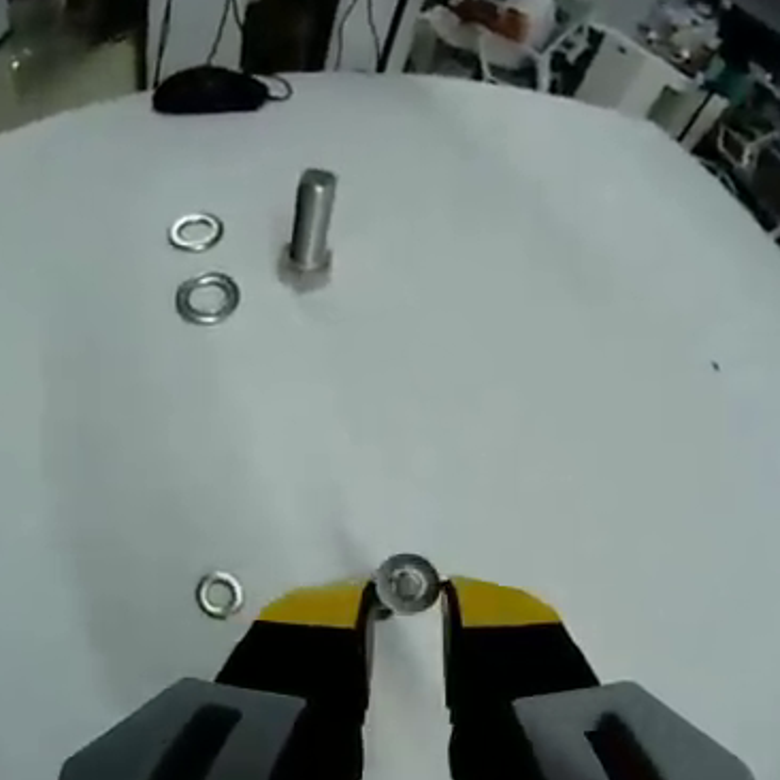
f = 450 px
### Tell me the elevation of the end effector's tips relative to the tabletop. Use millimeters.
~60 mm

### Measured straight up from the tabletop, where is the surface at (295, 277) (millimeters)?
~0 mm

